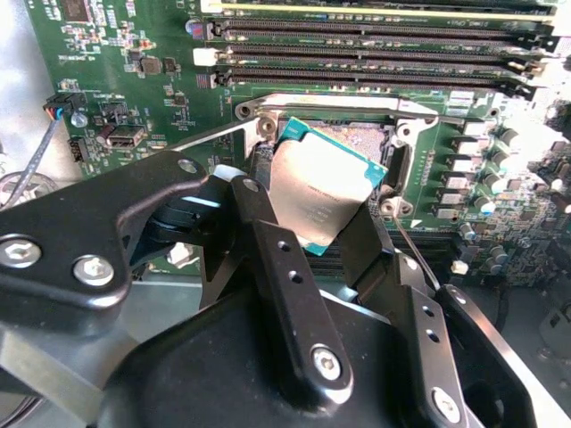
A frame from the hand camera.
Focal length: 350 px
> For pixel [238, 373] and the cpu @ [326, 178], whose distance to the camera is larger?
The more distant is the cpu @ [326, 178].
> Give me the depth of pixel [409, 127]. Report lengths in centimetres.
The camera is 17.5 centimetres from pixel [409, 127].
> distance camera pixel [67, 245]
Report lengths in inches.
Maybe 2.5 inches.
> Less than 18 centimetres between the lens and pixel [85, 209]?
Yes.
